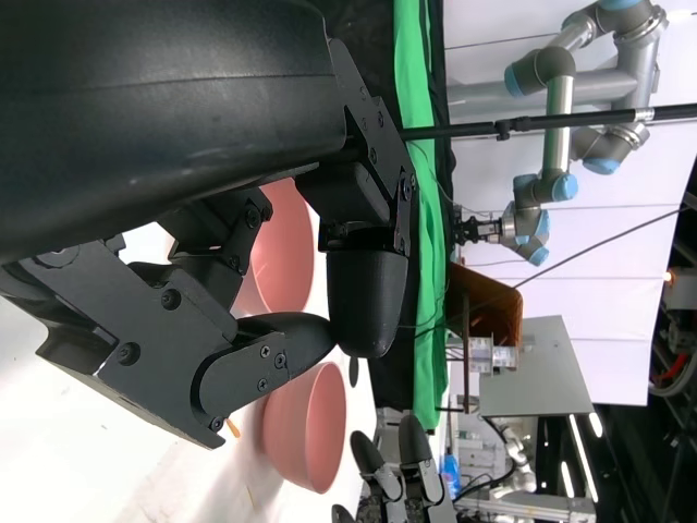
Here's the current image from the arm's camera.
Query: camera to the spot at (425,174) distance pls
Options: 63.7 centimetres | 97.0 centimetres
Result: 97.0 centimetres
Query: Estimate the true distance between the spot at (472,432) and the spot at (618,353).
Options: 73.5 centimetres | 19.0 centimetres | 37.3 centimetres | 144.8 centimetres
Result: 144.8 centimetres
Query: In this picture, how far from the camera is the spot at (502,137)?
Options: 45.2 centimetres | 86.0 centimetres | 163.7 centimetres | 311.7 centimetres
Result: 86.0 centimetres
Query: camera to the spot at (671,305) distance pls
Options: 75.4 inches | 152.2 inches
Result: 152.2 inches
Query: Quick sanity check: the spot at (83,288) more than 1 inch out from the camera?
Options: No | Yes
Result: Yes
